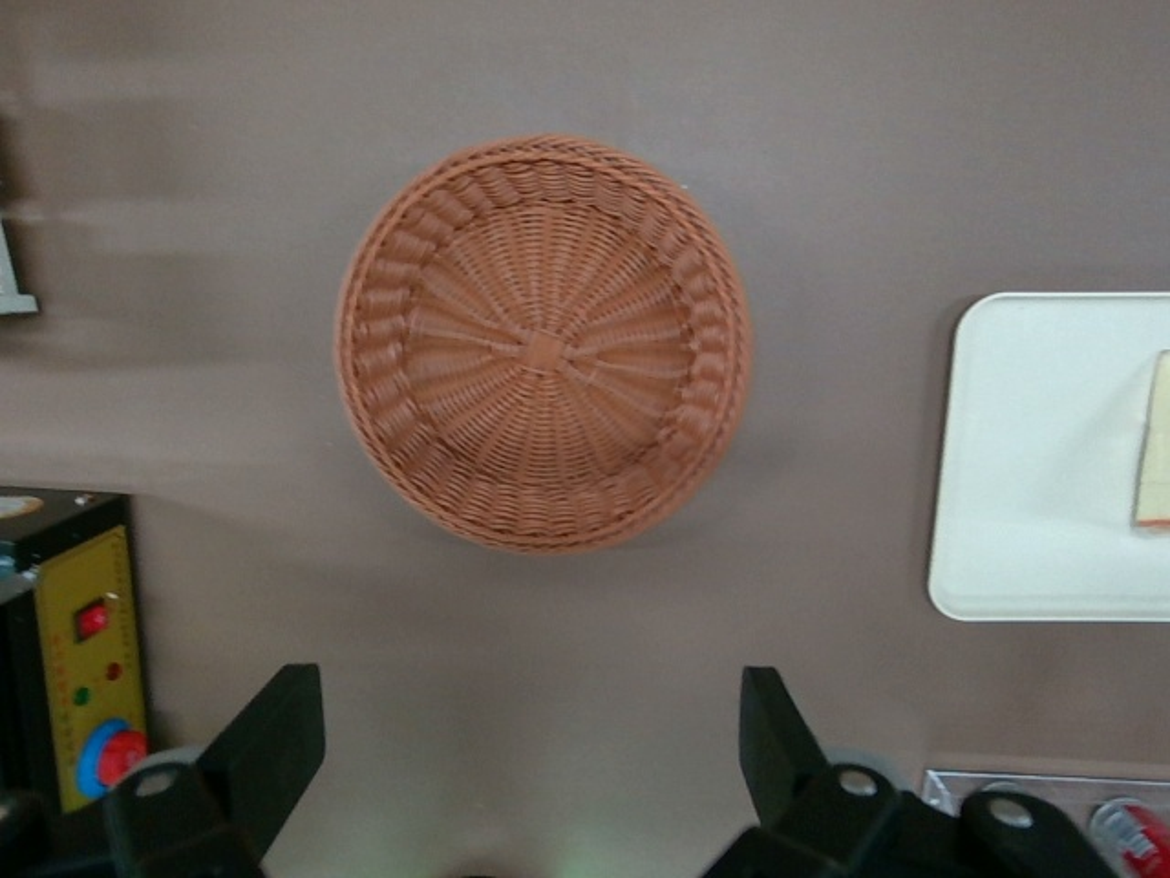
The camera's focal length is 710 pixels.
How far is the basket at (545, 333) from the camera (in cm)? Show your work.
True size ≈ 29.3 cm
Opposite edges: (543, 136), (543, 551)
Size in the image = 551 − 136 = 415 px
Distance = focal length × true size / size in the image = 710 × 29.3 / 415 = 50.1 cm
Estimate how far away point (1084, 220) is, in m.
0.522
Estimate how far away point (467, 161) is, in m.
0.480
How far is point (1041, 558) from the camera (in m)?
0.576
